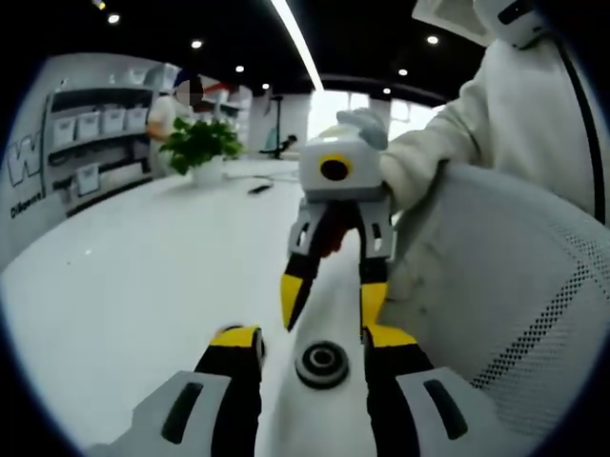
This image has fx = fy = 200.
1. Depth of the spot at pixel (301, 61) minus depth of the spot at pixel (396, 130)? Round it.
roughly -1.1 meters
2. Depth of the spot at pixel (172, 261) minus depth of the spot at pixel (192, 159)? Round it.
roughly -0.4 meters
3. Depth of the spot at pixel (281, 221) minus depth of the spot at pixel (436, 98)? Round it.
roughly -2.8 meters
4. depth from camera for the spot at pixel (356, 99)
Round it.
roughly 4.0 meters
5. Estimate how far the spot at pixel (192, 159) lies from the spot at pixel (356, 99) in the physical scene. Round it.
roughly 4.7 meters
